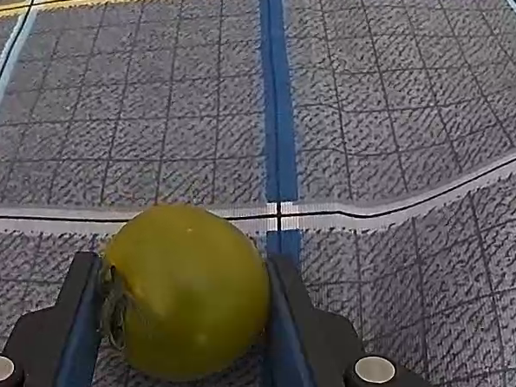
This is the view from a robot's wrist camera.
<question>Is the plaid cloth at 353,62 down or up from the green fruit at 186,291 as it appears in the image?</question>
<answer>up</answer>
<question>What depth direction, closer to the camera or farther from it, takes the plaid cloth at 353,62 to the green fruit at 186,291?</question>
<answer>closer</answer>
<question>What horizontal direction, left or right, takes the green fruit at 186,291 to the plaid cloth at 353,62 in this picture?</question>
<answer>right</answer>
<question>Is the green fruit at 186,291 wider than 7 cm in width? (Y/N)</question>
<answer>N</answer>
